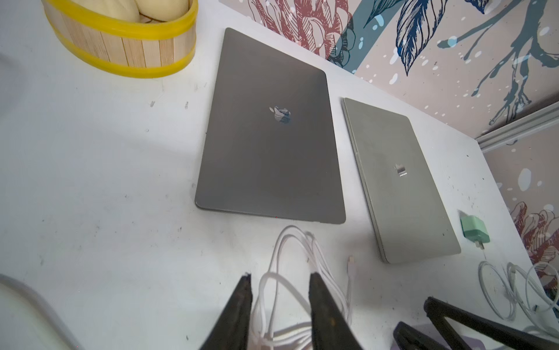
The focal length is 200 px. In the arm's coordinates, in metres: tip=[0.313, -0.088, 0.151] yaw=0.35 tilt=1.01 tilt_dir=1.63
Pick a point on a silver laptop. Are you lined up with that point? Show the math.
Silver laptop: pixel (412, 226)
Spot straight below the gripper: (222, 281)
Gap right in the image ≈ 0.314 m
Gap up in the image ≈ 0.078 m
Image right, in the arm's axes = (cos(yaw), sin(yaw)) = (cos(0.35), sin(0.35)) = (0.939, 0.343)
Image up, in the arm's axes = (-sin(yaw), cos(yaw)) = (-0.343, 0.939)
Move = gap right × image right + gap up × image up = 0.314 × (0.939, 0.343) + 0.078 × (-0.343, 0.939) = (0.268, 0.181) m
Goal = tip + move = (0.313, -0.088) + (0.268, 0.181) = (0.581, 0.093) m
Distance to move = √(0.268² + 0.181²) = 0.323 m
Lined up (within 0.02 m)? 0.323 ≥ 0.02, so no
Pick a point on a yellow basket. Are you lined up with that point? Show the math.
Yellow basket: pixel (136, 50)
Spot straight below the gripper: (222, 281)
Gap right in the image ≈ -0.134 m
Gap up in the image ≈ 0.220 m
Image right, in the arm's axes = (cos(yaw), sin(yaw)) = (cos(0.35), sin(0.35)) = (0.939, 0.343)
Image up, in the arm's axes = (-sin(yaw), cos(yaw)) = (-0.343, 0.939)
Move = gap right × image right + gap up × image up = -0.134 × (0.939, 0.343) + 0.220 × (-0.343, 0.939) = (-0.201, 0.161) m
Goal = tip + move = (0.313, -0.088) + (-0.201, 0.161) = (0.112, 0.073) m
Distance to move = √((-0.201)² + 0.161²) = 0.258 m
Lined up (within 0.02 m)? 0.258 ≥ 0.02, so no
